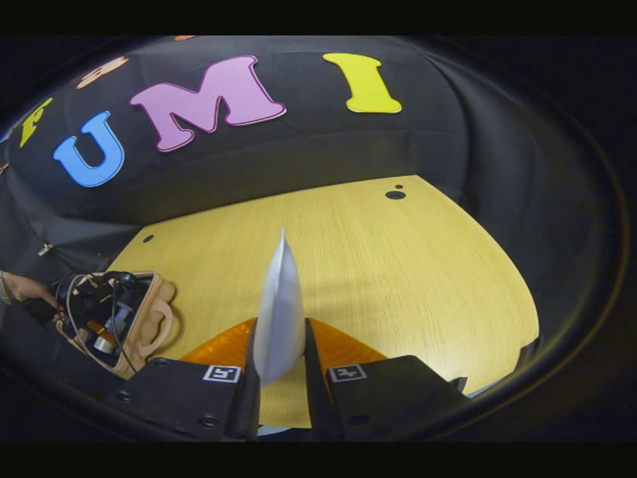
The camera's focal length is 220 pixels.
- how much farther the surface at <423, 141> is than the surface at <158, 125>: 19.8 centimetres.
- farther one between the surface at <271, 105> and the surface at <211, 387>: The surface at <271, 105>.
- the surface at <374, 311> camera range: 29.5 centimetres.
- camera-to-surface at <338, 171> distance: 63.4 centimetres.
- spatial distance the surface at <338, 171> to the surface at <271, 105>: 30.6 centimetres.
